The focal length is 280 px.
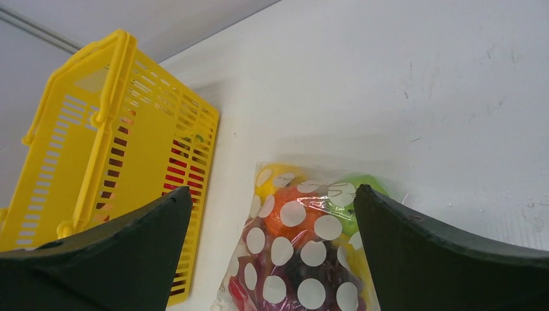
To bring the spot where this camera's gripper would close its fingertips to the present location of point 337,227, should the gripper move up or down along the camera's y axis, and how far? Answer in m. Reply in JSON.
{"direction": "down", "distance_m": 0.056}

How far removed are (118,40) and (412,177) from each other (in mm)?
451

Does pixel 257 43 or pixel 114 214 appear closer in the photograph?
pixel 114 214

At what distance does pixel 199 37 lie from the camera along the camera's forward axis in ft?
2.421

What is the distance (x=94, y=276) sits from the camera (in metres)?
0.070

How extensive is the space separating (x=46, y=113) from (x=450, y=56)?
2.351 feet

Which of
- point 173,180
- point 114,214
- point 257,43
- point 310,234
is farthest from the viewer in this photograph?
point 257,43

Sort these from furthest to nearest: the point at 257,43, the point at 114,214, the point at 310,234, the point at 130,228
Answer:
the point at 257,43 > the point at 114,214 > the point at 310,234 > the point at 130,228

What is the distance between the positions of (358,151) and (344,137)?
3.3 centimetres

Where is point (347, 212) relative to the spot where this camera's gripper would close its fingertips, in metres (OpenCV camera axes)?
(0.078, 0.040, 0.148)

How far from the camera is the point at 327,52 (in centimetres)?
48.2

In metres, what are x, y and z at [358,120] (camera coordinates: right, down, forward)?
(0.123, -0.055, 0.415)

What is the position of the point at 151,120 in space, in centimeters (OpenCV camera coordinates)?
(-19.7, -5.9, 44.3)

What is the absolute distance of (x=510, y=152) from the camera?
11.92 inches

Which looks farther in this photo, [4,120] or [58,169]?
[4,120]

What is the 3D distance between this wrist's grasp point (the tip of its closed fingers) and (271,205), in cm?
17.8

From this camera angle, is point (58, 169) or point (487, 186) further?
point (58, 169)

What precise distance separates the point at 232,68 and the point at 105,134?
1.078 ft

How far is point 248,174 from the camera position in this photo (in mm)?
510

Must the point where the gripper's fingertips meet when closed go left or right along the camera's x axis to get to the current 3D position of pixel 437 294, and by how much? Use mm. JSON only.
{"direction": "right", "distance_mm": 45}

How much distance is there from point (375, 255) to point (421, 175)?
266 millimetres

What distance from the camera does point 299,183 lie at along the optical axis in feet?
1.105

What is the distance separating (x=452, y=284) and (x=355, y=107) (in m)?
0.379

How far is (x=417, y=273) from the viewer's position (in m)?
0.085

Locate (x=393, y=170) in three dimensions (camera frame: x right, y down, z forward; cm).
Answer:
(15.6, 1.6, 36.7)

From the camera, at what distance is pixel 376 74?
16.50 inches

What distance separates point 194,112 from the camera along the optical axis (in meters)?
0.531
